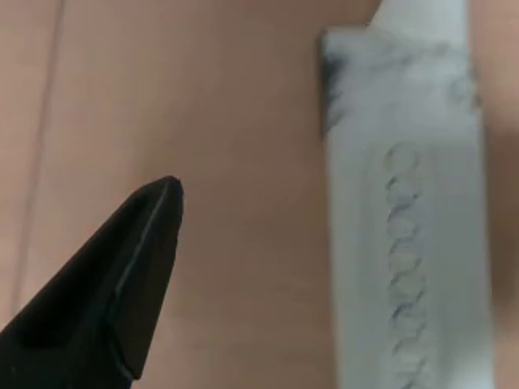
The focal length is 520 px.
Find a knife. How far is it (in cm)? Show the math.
Pixel: (412, 287)
Endpoints: (329, 208), (486, 199)
Size in the image = sqrt((486 - 329)^2 + (208 - 199)^2) = 157 px
Physical size: about 5.2 cm
Distance from the camera = focal length * physical size / size in the image = 520 * 5.2 / 157 = 17.2 cm
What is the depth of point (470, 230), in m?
0.168
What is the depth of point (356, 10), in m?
0.187
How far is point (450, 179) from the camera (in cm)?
16.7
